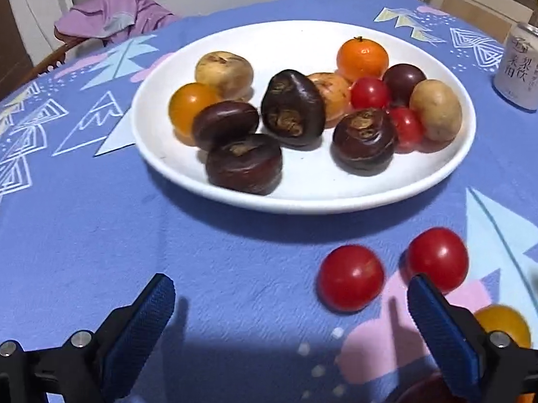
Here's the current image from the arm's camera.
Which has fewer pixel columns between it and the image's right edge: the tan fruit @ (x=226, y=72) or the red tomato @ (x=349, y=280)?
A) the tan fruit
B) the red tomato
B
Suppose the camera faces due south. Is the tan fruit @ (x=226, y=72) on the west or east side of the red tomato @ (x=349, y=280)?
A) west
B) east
B
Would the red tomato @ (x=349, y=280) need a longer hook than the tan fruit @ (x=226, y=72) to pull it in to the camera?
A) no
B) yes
A
